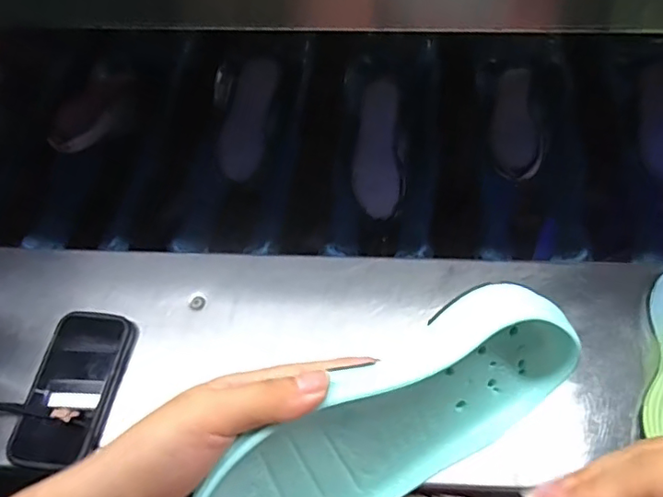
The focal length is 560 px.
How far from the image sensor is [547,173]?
2.434ft

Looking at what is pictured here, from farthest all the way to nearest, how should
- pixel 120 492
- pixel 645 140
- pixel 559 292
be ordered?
1. pixel 645 140
2. pixel 559 292
3. pixel 120 492

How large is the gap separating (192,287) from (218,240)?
0.10m

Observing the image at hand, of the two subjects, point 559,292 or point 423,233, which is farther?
point 423,233

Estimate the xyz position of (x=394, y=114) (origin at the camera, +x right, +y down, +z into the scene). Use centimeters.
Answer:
(8.3, -17.4, 72.2)

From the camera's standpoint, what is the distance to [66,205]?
770mm

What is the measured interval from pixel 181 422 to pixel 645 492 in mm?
169

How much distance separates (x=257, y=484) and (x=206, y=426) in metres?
0.05

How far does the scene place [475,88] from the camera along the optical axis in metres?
0.80

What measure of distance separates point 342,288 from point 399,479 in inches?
13.25

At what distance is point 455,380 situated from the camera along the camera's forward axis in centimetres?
27.7

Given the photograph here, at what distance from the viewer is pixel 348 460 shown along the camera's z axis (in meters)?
0.28

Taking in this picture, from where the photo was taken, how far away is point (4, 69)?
2.734 feet

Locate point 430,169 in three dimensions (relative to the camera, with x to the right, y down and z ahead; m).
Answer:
(0.128, -0.101, 0.709)

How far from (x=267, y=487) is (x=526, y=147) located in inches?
22.57

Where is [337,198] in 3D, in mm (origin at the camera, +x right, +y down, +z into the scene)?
(9, -65, 721)

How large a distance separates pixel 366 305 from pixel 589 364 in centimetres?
24.2

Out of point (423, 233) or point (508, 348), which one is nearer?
point (508, 348)

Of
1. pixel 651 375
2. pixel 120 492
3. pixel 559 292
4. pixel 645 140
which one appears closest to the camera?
pixel 120 492

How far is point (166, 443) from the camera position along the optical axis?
0.22 meters

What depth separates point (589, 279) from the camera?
587 mm

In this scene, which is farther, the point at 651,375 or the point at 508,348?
the point at 651,375

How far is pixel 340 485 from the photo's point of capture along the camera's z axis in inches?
10.90
